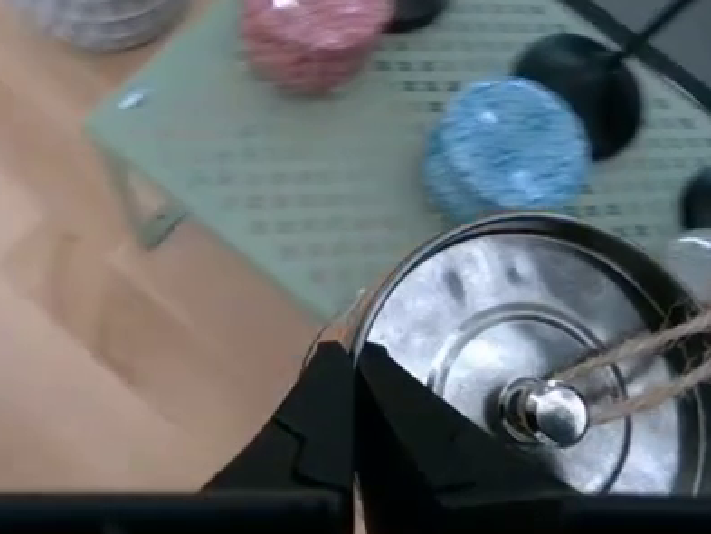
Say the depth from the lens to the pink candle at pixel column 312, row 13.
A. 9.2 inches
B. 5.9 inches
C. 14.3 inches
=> A
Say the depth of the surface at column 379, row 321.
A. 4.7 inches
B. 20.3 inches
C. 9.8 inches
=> A
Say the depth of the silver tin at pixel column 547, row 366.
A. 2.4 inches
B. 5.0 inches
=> B
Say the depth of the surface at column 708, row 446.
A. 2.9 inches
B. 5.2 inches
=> B
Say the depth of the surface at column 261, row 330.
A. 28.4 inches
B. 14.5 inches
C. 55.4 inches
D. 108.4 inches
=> B
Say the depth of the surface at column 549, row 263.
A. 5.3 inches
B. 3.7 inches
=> A
